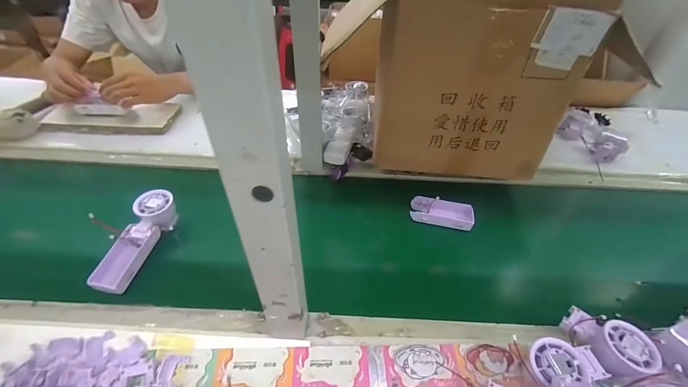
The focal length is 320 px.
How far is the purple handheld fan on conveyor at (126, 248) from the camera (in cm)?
49.5
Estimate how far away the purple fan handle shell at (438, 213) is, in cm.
58.4
